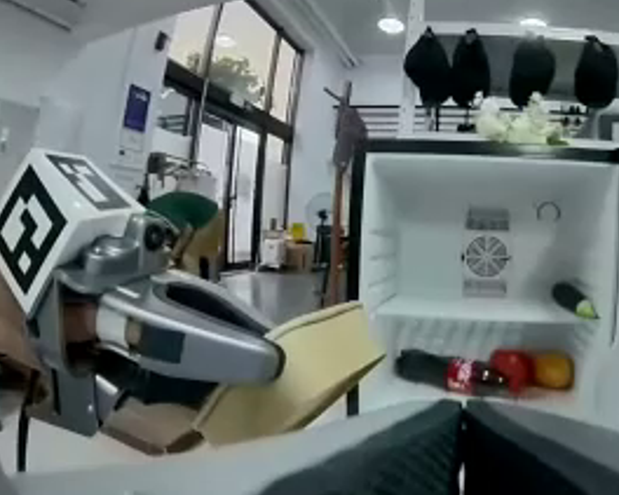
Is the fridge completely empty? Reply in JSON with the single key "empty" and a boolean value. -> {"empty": false}
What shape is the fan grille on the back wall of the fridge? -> The fan grille is round.
Is the fridge near x=486, y=261 further away from the camera than the container near x=298, y=369? -> yes
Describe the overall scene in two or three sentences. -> An open mini fridge with a few items inside stands on the right of a bright room with tall windows. On the left, a grey gripper with a black-and-white marker cube is next to a pale yellow object. Black items hang in a row above the fridge, near some white flowers.
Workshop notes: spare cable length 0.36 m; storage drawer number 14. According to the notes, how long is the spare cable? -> The spare cable is 0.36 m long.
